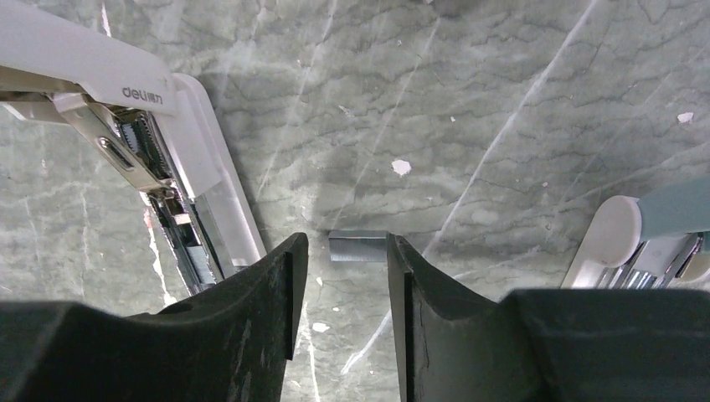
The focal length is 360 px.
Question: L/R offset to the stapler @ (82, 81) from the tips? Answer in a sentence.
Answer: The horizontal offset in the image from the tool tip to the stapler @ (82, 81) is 2.5 in to the left.

